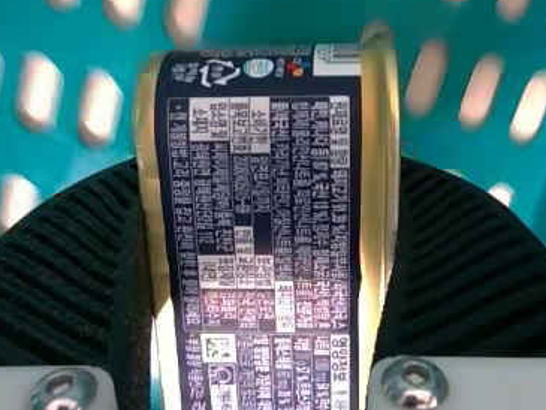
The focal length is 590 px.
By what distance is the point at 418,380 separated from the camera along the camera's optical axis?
7.0 centimetres

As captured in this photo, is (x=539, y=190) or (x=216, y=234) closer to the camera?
(x=216, y=234)

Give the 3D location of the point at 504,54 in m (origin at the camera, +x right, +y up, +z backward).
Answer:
(0.071, 0.046, -0.170)

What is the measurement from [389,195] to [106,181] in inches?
2.26

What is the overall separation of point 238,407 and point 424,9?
11.9cm

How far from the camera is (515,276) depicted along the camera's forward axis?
9.1cm

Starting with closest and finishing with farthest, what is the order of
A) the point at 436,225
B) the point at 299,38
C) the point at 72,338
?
the point at 72,338 < the point at 436,225 < the point at 299,38

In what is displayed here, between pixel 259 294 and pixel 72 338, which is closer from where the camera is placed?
pixel 72 338

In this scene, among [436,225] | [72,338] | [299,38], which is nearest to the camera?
[72,338]

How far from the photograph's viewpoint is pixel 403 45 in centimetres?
16.9

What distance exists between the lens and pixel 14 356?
0.270 feet

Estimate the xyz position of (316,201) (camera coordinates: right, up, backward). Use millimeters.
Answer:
(8, 1, -110)

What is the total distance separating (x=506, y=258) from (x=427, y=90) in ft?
0.30

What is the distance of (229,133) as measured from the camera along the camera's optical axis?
108mm

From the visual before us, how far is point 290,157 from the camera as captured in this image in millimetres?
108

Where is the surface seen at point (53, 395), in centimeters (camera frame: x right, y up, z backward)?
(-2.5, -2.2, -7.0)

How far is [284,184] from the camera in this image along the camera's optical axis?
0.359 ft

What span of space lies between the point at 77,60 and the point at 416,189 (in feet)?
0.36

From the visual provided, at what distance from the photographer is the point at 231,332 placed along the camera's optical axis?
12.1 centimetres

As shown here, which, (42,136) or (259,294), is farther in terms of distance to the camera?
(42,136)

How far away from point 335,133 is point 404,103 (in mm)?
77

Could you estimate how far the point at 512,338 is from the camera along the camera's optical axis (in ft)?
0.26

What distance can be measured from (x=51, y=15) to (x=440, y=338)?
5.63 inches
